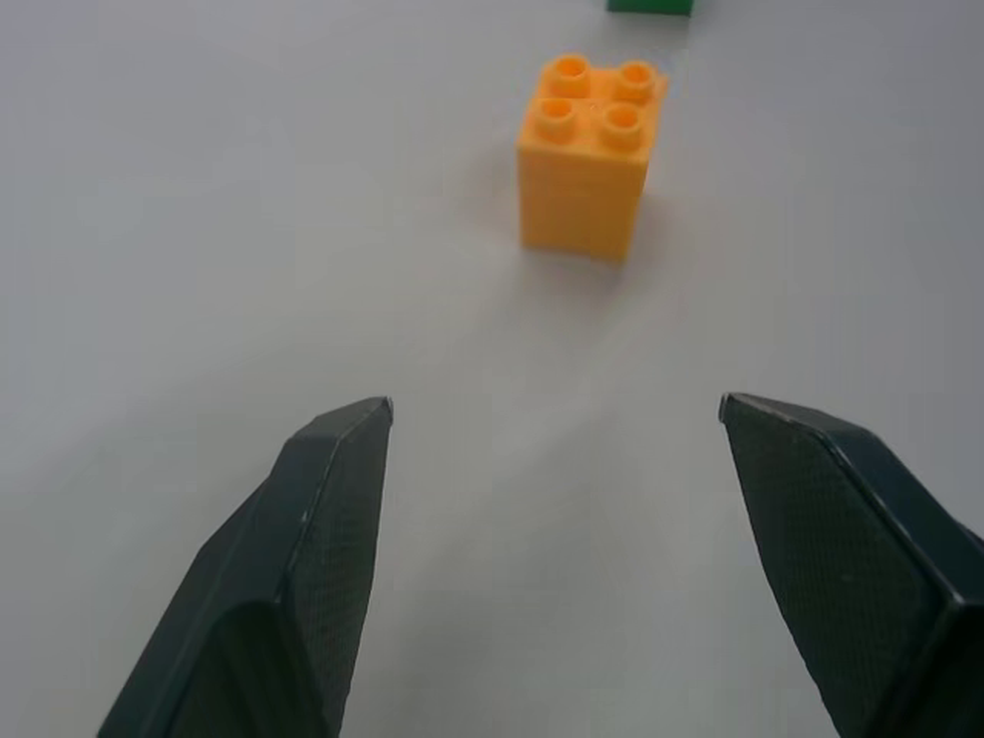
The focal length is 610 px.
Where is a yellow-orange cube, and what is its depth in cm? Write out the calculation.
Location: (586, 152)
Endpoints: (561, 251), (602, 67)
Apparent size = sqrt((602 - 561)^2 + (251 - 67)^2) = 189 px
Physical size ≈ 4.8 cm
Depth = focal length * physical size / apparent size = 610 * 4.8 / 189 = 15.5 cm
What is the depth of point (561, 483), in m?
0.130
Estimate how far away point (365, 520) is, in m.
0.080
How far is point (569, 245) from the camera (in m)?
0.168
